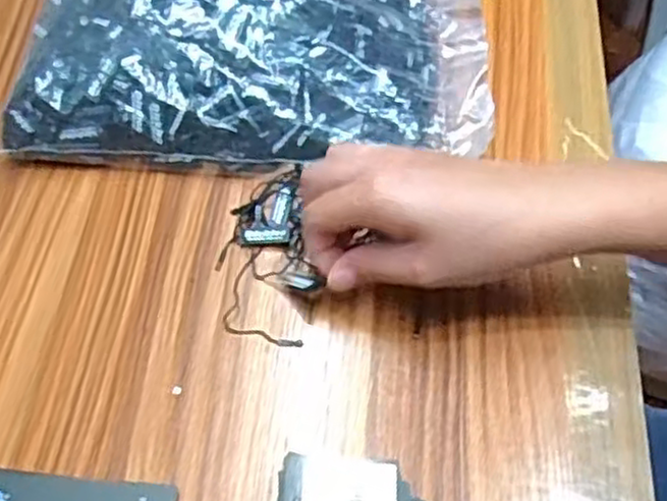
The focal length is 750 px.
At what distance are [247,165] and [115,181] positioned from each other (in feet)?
0.256

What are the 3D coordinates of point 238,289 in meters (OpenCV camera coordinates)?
(-0.050, 0.020, 0.399)

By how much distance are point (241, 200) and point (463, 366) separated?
0.152 meters

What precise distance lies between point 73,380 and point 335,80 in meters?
0.213

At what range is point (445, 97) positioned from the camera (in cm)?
44.6

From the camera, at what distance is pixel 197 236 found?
41.6 cm

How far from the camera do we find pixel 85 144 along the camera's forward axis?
422 mm

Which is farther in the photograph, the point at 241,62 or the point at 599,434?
the point at 241,62

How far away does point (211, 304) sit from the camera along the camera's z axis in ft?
1.300

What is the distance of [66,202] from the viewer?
1.404ft

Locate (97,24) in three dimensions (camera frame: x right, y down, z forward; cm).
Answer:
(-13.6, -12.9, 42.3)

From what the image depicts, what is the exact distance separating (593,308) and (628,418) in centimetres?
5.8

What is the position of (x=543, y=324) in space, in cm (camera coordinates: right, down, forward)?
(10.7, 3.7, 39.0)

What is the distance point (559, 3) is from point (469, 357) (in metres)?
0.275

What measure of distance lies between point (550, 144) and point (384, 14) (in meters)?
0.128

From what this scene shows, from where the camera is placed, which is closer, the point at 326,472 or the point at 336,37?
the point at 326,472

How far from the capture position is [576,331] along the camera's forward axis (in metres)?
0.388

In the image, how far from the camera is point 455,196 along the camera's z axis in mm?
329

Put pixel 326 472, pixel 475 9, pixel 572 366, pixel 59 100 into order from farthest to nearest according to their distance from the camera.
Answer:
1. pixel 475 9
2. pixel 59 100
3. pixel 572 366
4. pixel 326 472

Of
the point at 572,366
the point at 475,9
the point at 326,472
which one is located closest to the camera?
the point at 326,472

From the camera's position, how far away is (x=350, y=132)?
1.393 feet

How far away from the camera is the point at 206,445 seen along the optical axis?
1.179ft

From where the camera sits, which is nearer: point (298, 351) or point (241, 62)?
point (298, 351)
